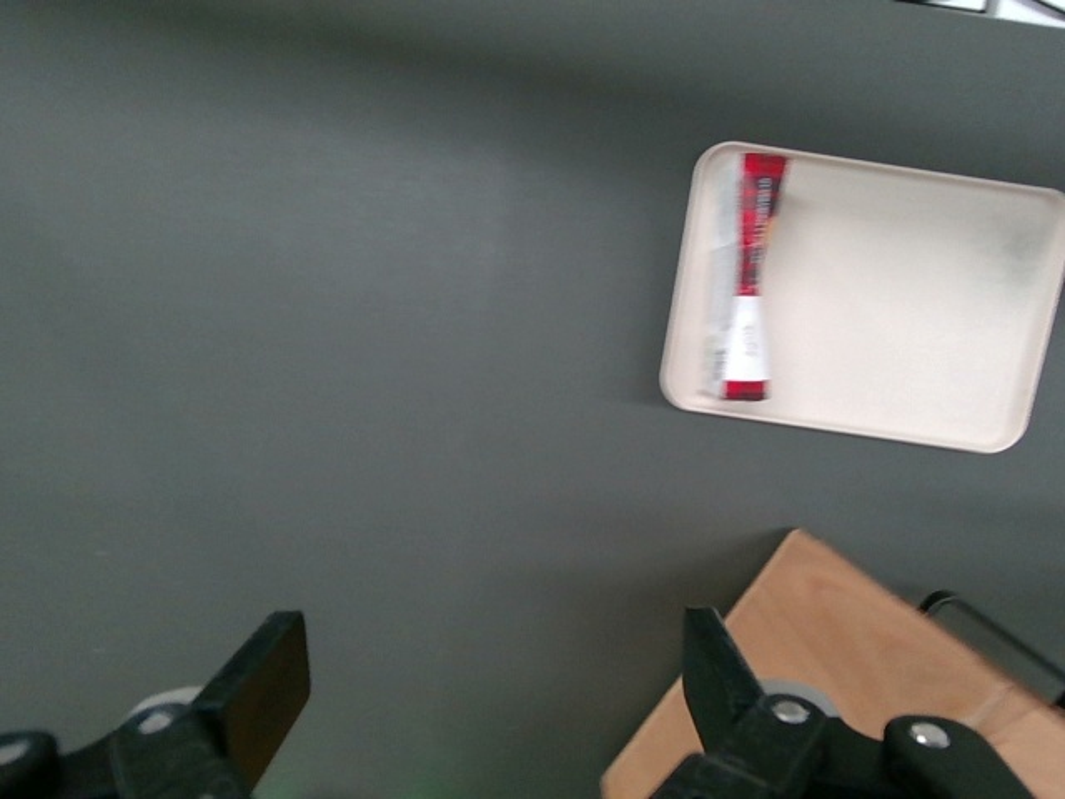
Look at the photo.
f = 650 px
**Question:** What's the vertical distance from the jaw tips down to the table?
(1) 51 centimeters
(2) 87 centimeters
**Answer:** 1

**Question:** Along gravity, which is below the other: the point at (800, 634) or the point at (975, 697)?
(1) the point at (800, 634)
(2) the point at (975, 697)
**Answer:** 1

